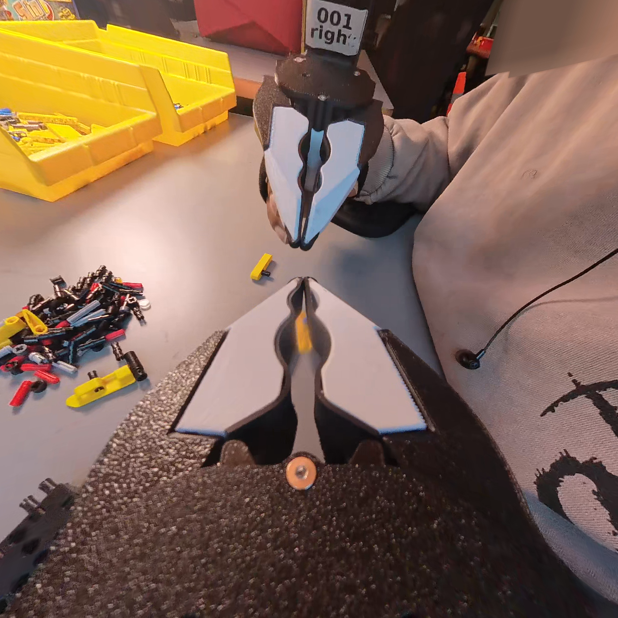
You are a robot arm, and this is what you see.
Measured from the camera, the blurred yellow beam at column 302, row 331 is 0.234 m away.
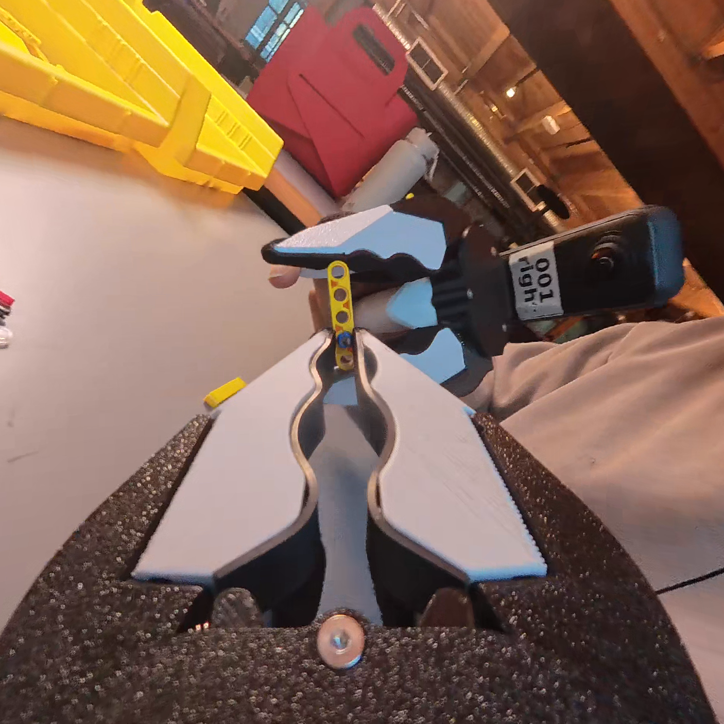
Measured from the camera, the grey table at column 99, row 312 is 0.231 m away.
